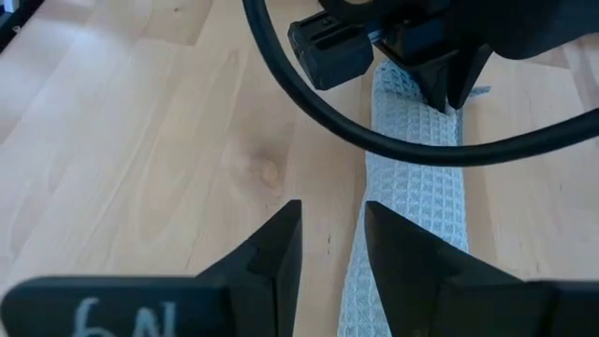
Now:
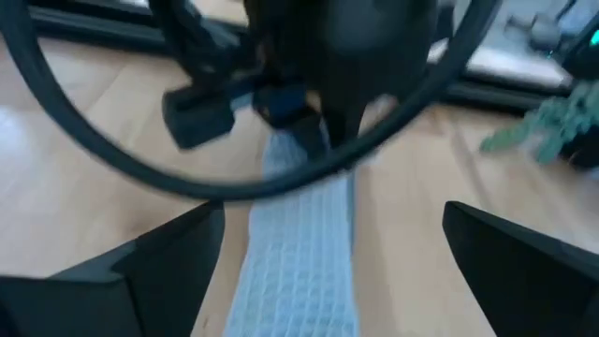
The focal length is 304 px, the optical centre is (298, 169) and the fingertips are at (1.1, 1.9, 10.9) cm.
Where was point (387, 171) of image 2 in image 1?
[498, 109]
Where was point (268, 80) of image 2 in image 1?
[405, 14]
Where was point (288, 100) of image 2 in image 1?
[423, 36]
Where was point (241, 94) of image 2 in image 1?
[376, 27]
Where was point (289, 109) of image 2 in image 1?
[422, 46]
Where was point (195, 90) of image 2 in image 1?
[328, 22]
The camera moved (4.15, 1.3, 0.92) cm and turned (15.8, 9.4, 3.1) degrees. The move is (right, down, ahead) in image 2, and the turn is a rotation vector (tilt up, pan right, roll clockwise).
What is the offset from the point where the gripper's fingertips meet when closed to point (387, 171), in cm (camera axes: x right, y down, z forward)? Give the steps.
Match in image 1: (498, 109)
Lens distortion: small
With the camera's turn undone = (498, 109) rotated by (-15.8, -9.4, -3.1) degrees = (429, 187)
Parallax in x = 429 - 387 = 42 px
Pixels from centre = 429 - 298 = 131 px
Depth = (focal length × move right - pixels from centre × move ahead) / parallax = (304 × 4.15 - 131 × 0.92) / 42 = (1261.6 - 120.52) / 42 = 1141.08 / 42 = 27.2 cm
Right of the camera = (x - centre x) × depth / focal length = (387 - 298) × 27.2 / 304 = 8.0 cm
Down from the camera = (y - centre y) × depth / focal length = (171 - 169) × 27.2 / 304 = 0.2 cm
Offset = (right, down, depth) - fingertips = (8.0, 0.2, 27.2) - (1.1, 1.9, 10.9) = (6.9, -1.7, 16.3) cm
Between the fingers? no
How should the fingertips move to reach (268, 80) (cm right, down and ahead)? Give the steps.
Match in image 1: (405, 14)
Lens distortion: small
With the camera's turn undone = (405, 14) rotated by (-15.8, -9.4, -3.1) degrees = (339, 109)
Parallax in x = 339 - 268 = 71 px
Pixels from centre = 339 - 298 = 41 px
Depth = (focal length × move right - pixels from centre × move ahead) / parallax = (304 × 4.15 - 41 × 0.92) / 71 = (1261.6 - 37.72) / 71 = 1223.88 / 71 = 17.2 cm
Right of the camera = (x - centre x) × depth / focal length = (268 - 298) × 17.2 / 304 = -1.7 cm
Down from the camera = (y - centre y) × depth / focal length = (80 - 169) × 17.2 / 304 = -5.0 cm
Offset = (right, down, depth) - fingertips = (-1.7, -5.0, 17.2) - (1.1, 1.9, 10.9) = (-2.8, -6.9, 6.3) cm
Between the fingers? no
